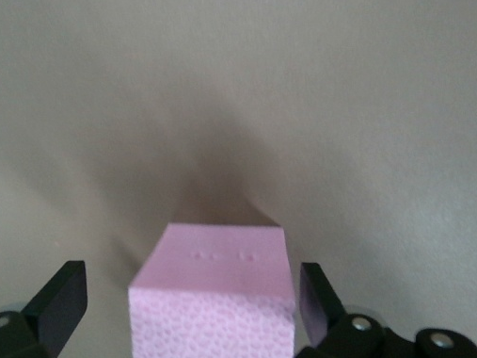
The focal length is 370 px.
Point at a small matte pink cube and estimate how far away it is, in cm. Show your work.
Position in the image: (211, 296)
Edges: (129, 295), (294, 295)
Size in pixels = 294 − 129 = 165 px
Real size ≈ 5.9 cm
Depth = focal length × real size / size in pixels = 370 × 5.9 / 165 = 13.2 cm
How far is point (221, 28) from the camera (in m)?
0.169
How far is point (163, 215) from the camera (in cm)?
19.0
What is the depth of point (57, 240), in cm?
19.8
